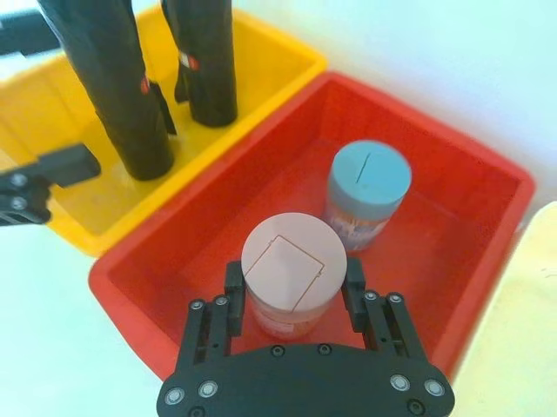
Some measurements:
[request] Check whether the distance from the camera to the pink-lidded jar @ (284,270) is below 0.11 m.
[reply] No
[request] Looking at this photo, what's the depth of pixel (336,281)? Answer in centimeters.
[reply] 15.6 cm
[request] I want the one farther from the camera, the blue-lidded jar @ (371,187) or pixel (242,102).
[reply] Pixel (242,102)
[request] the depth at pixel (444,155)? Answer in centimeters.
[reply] 25.0 cm
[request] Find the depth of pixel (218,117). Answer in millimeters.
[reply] 318 mm
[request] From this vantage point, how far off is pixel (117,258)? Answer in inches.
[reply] 7.5 in
